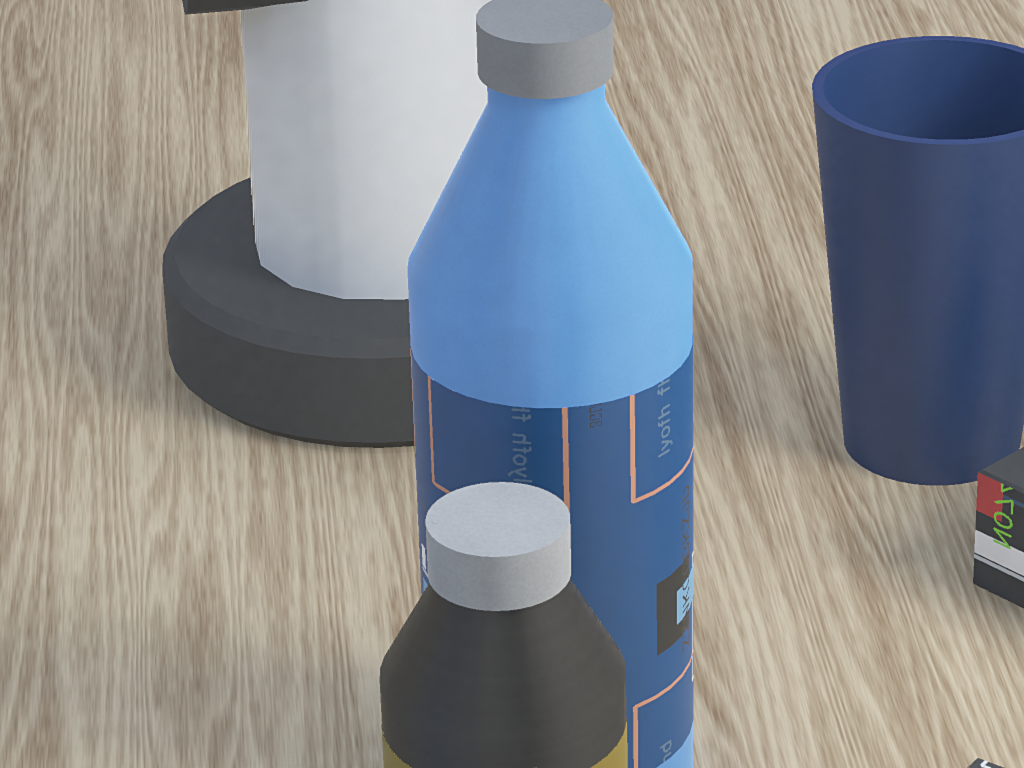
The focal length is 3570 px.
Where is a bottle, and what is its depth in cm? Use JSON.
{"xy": [567, 344], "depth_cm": 78.2}
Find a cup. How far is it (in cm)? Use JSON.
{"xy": [926, 251], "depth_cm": 94.5}
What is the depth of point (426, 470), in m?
0.819
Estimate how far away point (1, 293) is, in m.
1.104
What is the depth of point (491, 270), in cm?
78.2
